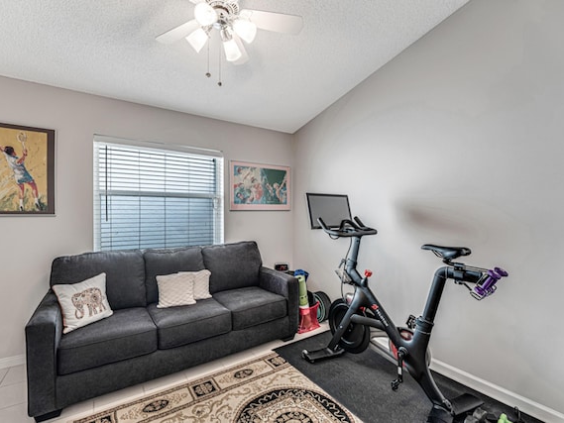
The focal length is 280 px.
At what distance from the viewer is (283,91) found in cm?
312

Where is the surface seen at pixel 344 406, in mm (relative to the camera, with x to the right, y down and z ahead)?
(438, 1379, 1991)

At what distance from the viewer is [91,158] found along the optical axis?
8.97 feet

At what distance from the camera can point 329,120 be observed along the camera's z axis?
3549 mm

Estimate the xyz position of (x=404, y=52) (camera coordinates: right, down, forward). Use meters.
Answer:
(1.19, -1.53, 2.74)

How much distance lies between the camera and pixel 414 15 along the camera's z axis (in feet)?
7.66

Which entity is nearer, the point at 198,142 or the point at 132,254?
the point at 132,254

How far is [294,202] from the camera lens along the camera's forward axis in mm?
4158

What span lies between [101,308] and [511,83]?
11.8 feet

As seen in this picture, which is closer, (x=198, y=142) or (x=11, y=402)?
(x=11, y=402)

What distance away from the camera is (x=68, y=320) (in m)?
2.05

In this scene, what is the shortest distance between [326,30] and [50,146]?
8.74 ft

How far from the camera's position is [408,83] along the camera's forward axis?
2.71 meters

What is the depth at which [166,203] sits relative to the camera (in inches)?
127

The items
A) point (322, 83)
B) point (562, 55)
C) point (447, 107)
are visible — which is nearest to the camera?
point (562, 55)

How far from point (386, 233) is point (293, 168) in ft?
5.79

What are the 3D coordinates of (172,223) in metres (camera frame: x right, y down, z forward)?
(-1.28, 0.14, 3.26)

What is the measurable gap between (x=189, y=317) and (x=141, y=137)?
197 cm

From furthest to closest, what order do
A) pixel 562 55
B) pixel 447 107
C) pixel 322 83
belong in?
pixel 322 83
pixel 447 107
pixel 562 55

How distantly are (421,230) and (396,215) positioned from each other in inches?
11.1

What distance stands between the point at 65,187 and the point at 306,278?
113 inches

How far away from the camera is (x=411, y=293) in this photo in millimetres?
2699

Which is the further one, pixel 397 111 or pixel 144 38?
pixel 397 111
